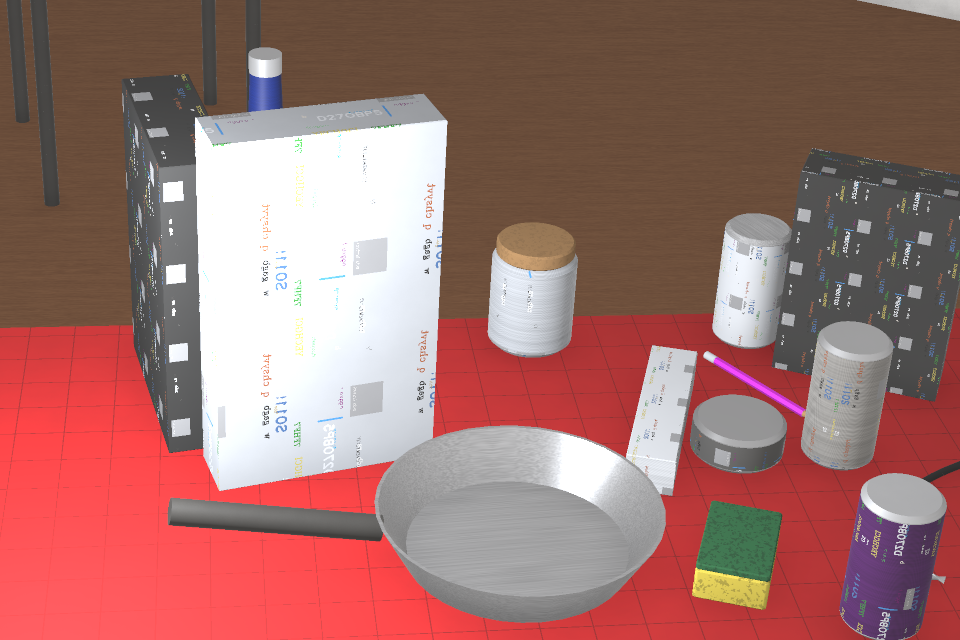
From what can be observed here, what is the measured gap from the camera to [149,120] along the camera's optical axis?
1.63 m

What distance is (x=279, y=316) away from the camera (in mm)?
1576

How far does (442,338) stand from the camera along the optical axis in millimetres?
1885

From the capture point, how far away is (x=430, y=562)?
156.3cm

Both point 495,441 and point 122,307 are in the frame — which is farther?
point 122,307

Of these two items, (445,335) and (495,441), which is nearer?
(495,441)

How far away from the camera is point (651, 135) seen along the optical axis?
389.5 centimetres

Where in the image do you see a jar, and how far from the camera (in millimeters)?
[532,289], 1816 millimeters

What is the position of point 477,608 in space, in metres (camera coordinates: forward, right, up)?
(1.499, -0.002, -0.227)

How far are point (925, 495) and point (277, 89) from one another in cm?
67.5

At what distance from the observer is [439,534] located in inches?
62.87

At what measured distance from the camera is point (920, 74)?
167.56 inches

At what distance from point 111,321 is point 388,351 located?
5.236ft

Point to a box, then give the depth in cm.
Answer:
(318, 285), 157.5 cm

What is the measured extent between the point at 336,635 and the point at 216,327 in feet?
0.89

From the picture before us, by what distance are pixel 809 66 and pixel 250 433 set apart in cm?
287.8

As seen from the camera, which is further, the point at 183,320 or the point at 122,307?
the point at 122,307

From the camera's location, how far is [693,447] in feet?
5.66

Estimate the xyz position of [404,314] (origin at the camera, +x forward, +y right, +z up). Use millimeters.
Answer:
(1621, -64, 5)
